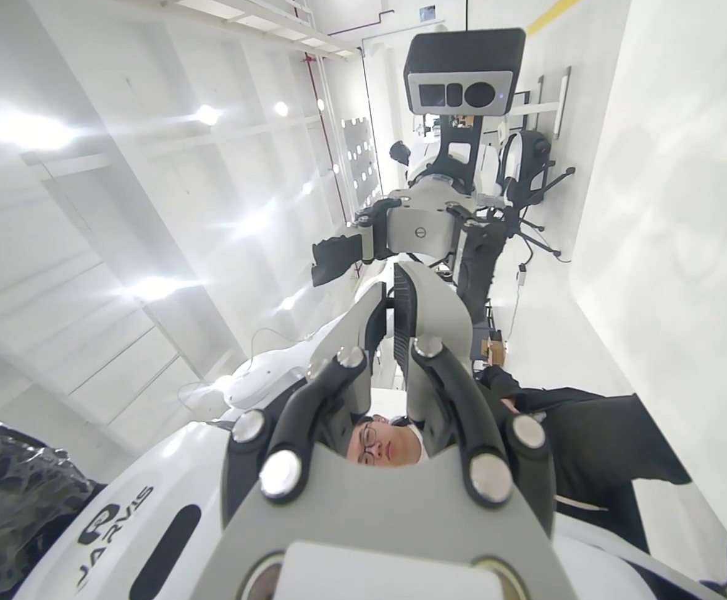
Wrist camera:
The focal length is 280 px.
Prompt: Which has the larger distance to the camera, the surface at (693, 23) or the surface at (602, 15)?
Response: The surface at (602, 15).

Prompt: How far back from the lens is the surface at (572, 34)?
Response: About 1.77 m.

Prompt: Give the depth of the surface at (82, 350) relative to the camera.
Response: About 3.21 m.

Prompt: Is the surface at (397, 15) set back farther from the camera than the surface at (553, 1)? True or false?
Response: True.

